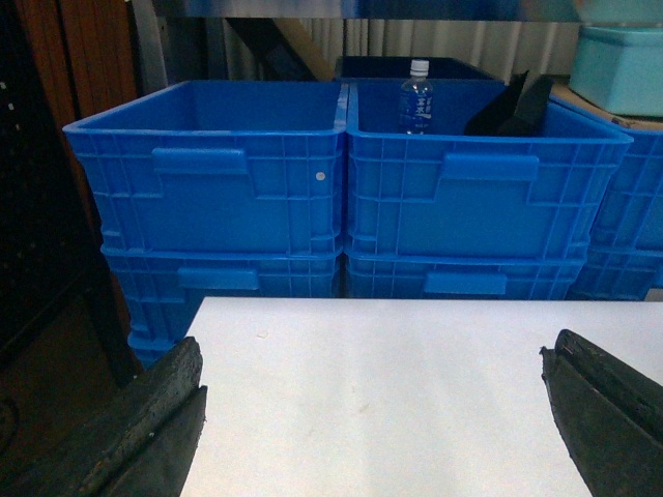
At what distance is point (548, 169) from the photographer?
1.518ft

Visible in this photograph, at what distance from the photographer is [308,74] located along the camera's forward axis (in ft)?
4.07

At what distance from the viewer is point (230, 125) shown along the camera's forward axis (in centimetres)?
83.0

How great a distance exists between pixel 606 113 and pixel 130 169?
0.61 meters

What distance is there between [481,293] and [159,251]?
16.33 inches

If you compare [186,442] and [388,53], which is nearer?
[186,442]

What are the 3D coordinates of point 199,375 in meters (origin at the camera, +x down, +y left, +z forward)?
(0.029, 0.035, 0.102)

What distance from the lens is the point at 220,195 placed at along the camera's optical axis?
48.0 cm

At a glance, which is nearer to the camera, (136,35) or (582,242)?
(582,242)

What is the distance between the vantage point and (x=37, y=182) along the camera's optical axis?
77.6 centimetres

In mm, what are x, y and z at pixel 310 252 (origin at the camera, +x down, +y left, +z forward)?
(-8, 38, 519)

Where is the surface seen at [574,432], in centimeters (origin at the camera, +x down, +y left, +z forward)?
(3.9, -5.3, 9.3)

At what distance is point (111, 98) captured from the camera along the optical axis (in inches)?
31.48

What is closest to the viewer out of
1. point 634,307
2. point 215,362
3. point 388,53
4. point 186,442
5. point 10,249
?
point 186,442

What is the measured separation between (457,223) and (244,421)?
12.70 inches

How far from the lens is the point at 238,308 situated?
20.34 inches

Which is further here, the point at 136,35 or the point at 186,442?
the point at 136,35

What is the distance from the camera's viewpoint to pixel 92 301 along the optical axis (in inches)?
39.99

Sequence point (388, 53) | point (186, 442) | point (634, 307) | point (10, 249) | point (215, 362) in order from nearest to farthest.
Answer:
point (186, 442)
point (215, 362)
point (634, 307)
point (10, 249)
point (388, 53)

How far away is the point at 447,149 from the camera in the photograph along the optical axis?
0.45 m

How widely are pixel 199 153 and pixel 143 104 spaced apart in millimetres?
231

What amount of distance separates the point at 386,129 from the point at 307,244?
1.371ft

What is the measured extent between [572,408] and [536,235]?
18.15 inches
